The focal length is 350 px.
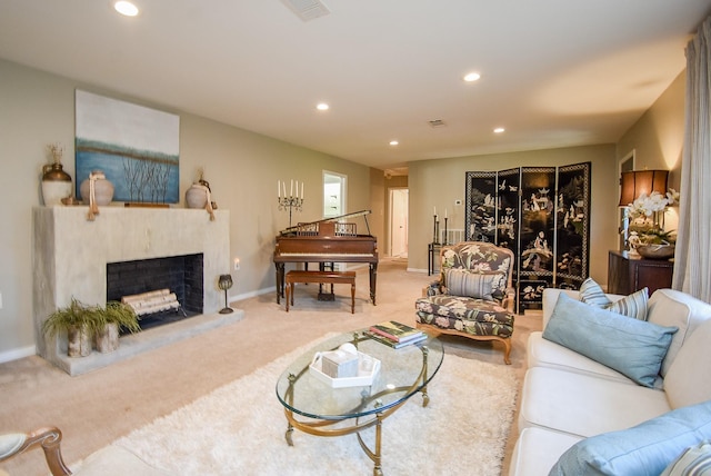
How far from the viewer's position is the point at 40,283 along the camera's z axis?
2.96m

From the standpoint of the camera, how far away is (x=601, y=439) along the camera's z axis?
30.7 inches

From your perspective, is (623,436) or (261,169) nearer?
(623,436)

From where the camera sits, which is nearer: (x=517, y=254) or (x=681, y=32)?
(x=681, y=32)

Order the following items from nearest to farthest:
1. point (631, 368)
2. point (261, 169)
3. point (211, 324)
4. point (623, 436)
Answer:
point (623, 436), point (631, 368), point (211, 324), point (261, 169)

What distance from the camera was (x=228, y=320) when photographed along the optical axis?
3855mm

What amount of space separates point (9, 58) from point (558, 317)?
447 centimetres

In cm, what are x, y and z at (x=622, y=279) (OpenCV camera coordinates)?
(220, 34, 288)

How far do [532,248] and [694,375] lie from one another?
15.5 ft

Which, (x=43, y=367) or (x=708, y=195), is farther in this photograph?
(x=43, y=367)

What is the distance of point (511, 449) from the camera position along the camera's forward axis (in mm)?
1808

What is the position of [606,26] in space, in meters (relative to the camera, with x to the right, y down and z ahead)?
(1.62, -1.37, 2.27)

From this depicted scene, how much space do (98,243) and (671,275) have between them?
4.57 metres

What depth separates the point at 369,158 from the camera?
7.26 metres

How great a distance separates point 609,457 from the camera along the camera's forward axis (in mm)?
723

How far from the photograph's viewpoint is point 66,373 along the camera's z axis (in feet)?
8.77

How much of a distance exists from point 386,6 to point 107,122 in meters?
2.97

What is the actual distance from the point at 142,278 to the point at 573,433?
395cm

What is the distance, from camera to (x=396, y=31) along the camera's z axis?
2.36m

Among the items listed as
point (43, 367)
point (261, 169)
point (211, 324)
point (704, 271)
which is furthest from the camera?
point (261, 169)

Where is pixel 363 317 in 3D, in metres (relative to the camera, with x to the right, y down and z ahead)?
(0.10, 0.94, 4.13)

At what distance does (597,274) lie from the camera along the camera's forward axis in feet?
20.0

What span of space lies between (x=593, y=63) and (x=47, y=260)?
473 centimetres
